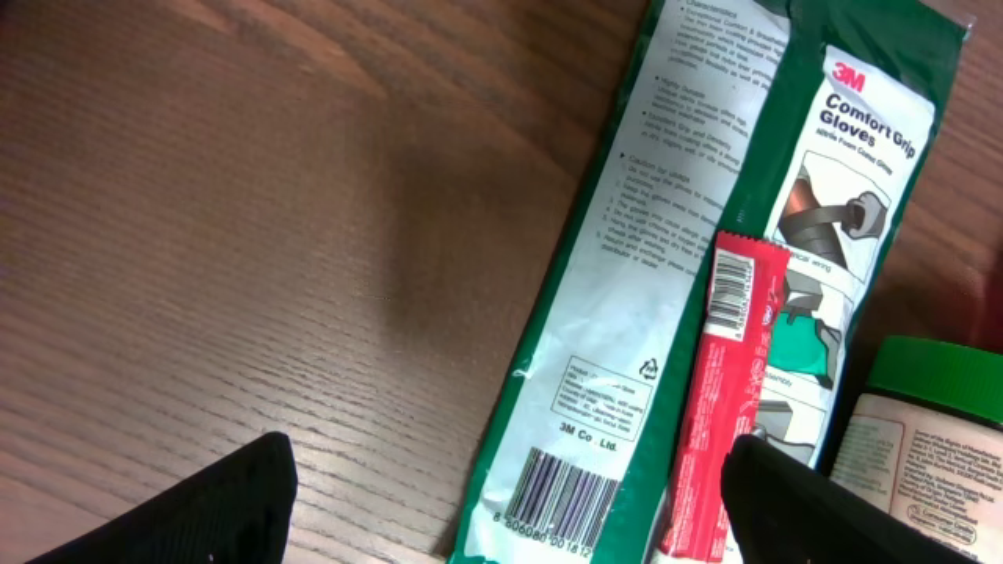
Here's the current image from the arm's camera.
Tell me the width of the white barcode label at column 732, row 265 in the real world. [inches]
=> 0.6 inches
I want to know how far the black printed barcode at column 561, row 498 is from the white barcode label at column 732, row 265.
A: 4.3 inches
B: 2.2 inches
C: 1.1 inches
D: 8.7 inches
=> A
Give an estimate of the overall length of the white barcode label at column 732, row 265.
A: 0.3 inches
B: 1.3 inches
C: 0.7 inches
=> B
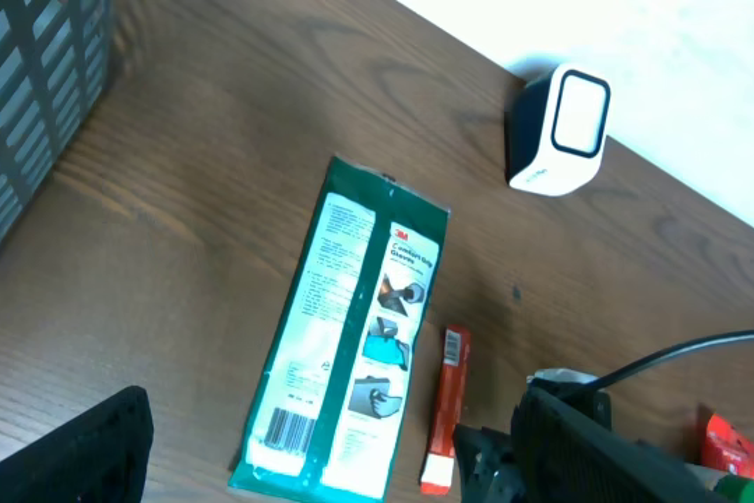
I want to know how far the red snack packet at column 730, row 454 is from the white barcode label at column 289, row 432.
A: 13.7 inches
B: 8.9 inches
C: 21.3 inches
=> C
